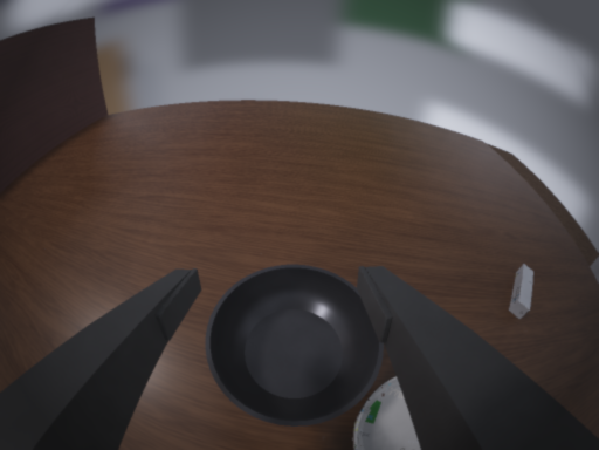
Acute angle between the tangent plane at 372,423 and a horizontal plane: 1 degree
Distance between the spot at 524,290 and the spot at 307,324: 24.6cm
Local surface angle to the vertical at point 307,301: 46 degrees
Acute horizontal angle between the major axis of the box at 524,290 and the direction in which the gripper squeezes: 40 degrees
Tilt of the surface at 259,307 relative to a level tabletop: 47 degrees
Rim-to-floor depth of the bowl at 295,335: 3.3cm
